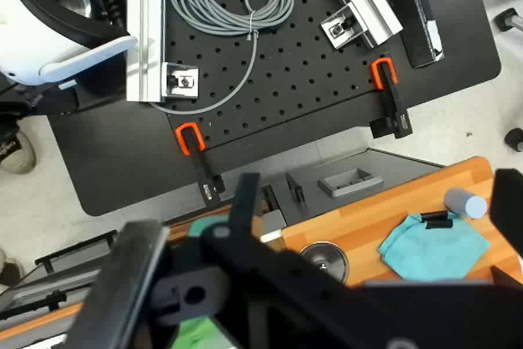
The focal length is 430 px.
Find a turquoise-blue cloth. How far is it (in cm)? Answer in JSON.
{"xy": [429, 255], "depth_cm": 76.9}
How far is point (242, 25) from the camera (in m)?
0.547
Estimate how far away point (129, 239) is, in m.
0.107
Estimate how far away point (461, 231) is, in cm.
77.7
